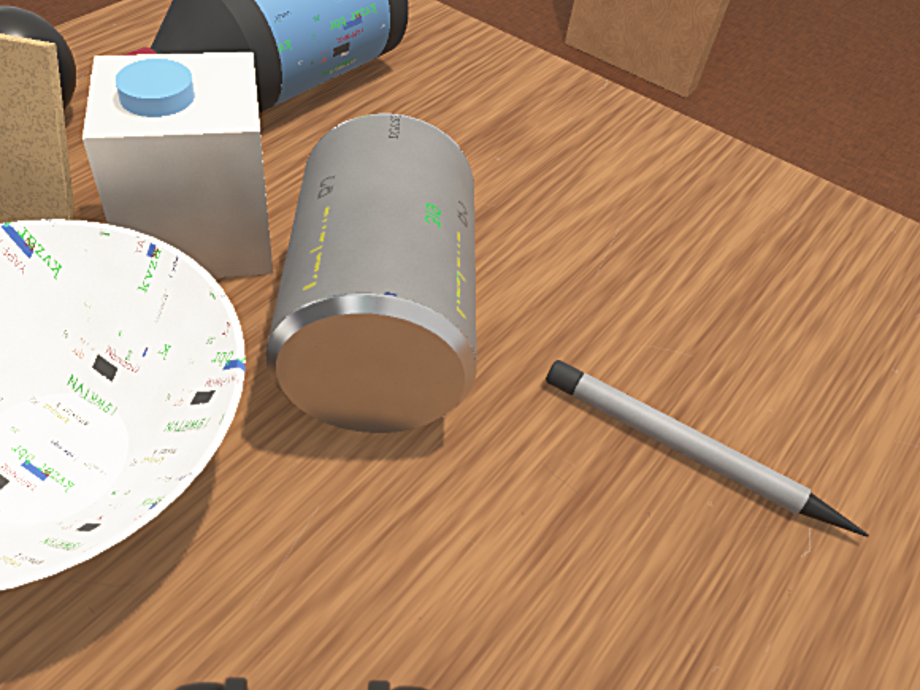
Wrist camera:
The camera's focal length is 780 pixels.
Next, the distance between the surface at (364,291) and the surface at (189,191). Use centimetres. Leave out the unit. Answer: 10.9
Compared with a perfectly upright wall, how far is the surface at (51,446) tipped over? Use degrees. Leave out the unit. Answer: 90
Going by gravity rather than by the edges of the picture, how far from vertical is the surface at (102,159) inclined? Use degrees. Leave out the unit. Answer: 0
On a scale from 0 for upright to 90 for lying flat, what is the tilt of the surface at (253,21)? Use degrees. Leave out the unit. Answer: 46
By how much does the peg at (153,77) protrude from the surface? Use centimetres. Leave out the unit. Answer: 0.8
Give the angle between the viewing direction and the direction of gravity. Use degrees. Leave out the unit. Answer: 42
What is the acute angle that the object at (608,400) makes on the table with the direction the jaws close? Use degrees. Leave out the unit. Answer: 33
